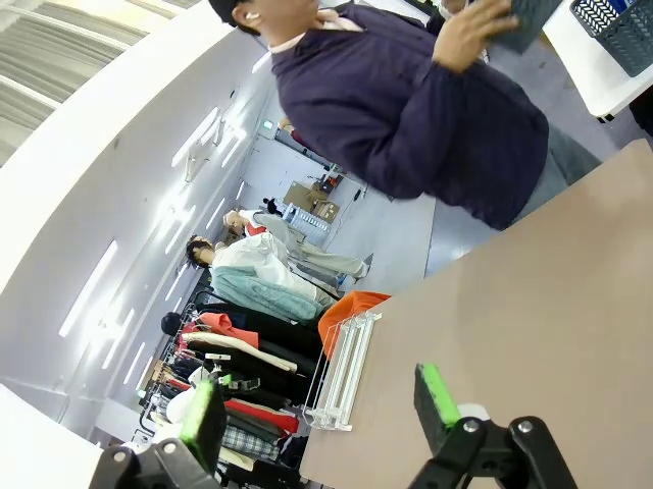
**What's the z-distance of pixel <346, 20> from the camera? Reply in plain English.**
About 686 millimetres from the camera.

**How far is pixel <476, 358> from me, looking through this camera? Reply in plain English.**
That's 636 millimetres.

**What distance is pixel <552, 422> from the camera at? Reply in plain English.**
Approximately 415 millimetres.

**What is the Euclidean distance between pixel <346, 20> and pixel <418, 454>? Reply in plain English.**
About 910 millimetres apart.

**I'd like to know the distance between pixel <476, 358> and pixel <461, 161>. Reply in plain English.**
Estimated: 388 millimetres.

**Pixel <533, 316> closer than pixel <461, 161>?**
Yes.

**What's nearer the camera in this picture, pixel <418, 454> or pixel <604, 273>? Reply in plain English.**
Pixel <604, 273> is closer to the camera.

**How much distance lies between pixel <533, 316> and pixel <552, 422>, point to point? Reply in plain English.**
Straight line: 190 millimetres.

